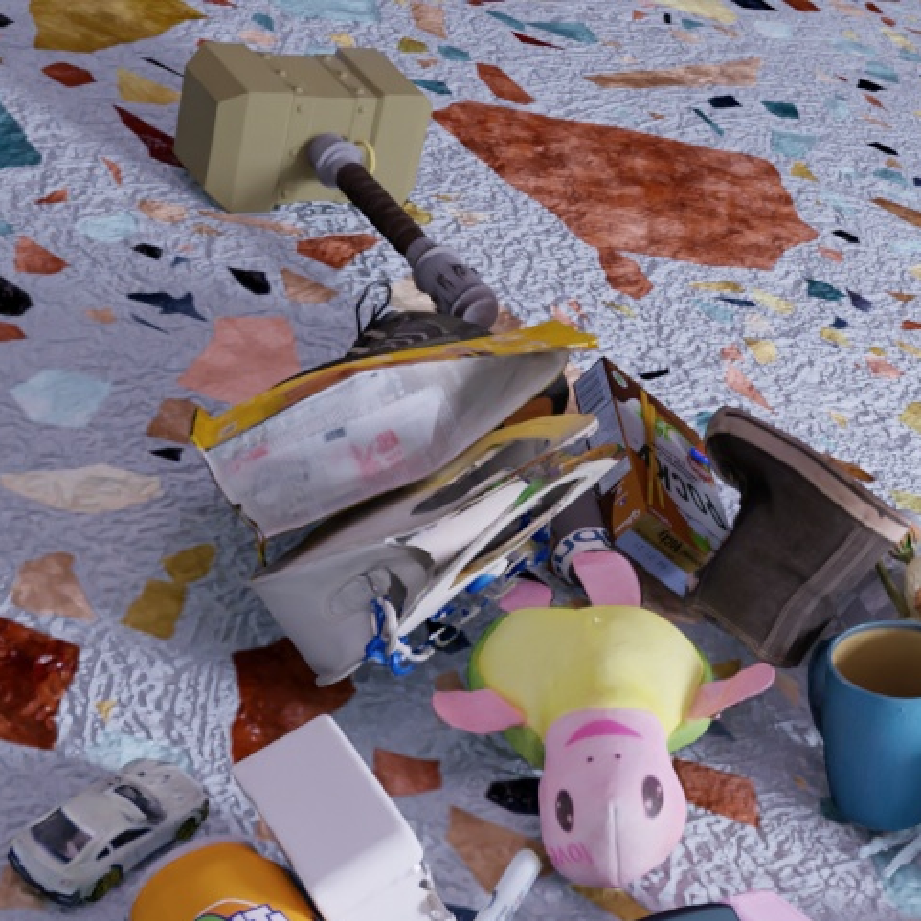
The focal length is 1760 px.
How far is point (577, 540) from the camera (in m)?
1.11
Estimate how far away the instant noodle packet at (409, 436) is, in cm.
100.1
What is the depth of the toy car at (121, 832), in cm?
85.6
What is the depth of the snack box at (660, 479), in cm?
118.5
